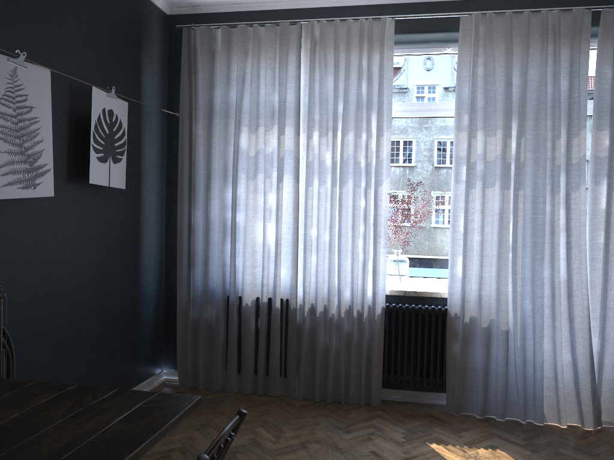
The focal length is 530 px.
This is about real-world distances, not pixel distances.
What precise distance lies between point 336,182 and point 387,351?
4.19 ft

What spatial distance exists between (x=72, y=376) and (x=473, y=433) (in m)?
2.51

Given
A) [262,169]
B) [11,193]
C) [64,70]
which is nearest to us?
[11,193]

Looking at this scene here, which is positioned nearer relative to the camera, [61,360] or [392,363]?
[61,360]

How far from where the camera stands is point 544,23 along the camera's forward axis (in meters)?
3.52

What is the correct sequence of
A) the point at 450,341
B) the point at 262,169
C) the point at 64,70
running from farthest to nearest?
1. the point at 262,169
2. the point at 450,341
3. the point at 64,70

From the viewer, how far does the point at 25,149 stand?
102 inches

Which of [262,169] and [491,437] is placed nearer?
[491,437]

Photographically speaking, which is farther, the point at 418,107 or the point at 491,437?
the point at 418,107

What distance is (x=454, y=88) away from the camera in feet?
13.3

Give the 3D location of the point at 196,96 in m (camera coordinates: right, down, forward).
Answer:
(-0.84, -1.09, 4.07)

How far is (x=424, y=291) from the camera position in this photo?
12.8 feet

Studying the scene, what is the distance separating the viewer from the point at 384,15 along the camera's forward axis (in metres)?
3.93

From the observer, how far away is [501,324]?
363 centimetres

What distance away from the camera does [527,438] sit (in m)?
3.35

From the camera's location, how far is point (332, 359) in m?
3.87

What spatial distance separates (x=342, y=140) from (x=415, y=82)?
0.83 meters

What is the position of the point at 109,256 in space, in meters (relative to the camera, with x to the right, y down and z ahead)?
(-1.31, 0.12, 3.53)

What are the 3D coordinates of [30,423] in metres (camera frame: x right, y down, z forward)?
(-0.82, 0.55, 1.58)

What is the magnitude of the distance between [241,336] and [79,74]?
83.9 inches

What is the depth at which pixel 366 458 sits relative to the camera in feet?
9.87

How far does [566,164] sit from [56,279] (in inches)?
128

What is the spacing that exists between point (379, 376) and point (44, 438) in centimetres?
273
